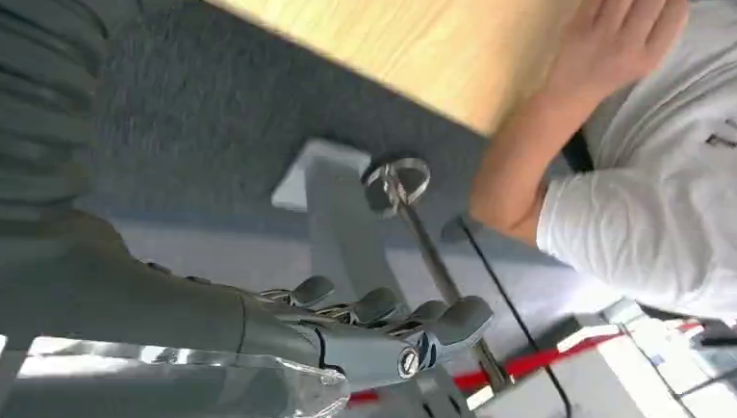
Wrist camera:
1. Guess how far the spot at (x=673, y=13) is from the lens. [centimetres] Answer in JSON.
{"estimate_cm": 39.5}
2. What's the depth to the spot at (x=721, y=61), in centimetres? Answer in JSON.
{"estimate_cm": 63.0}
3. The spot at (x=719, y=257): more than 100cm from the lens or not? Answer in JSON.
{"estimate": false}
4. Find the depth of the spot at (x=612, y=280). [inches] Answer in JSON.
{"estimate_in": 23.2}
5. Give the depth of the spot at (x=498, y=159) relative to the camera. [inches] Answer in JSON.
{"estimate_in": 22.8}
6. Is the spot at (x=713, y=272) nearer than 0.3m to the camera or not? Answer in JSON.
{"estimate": false}
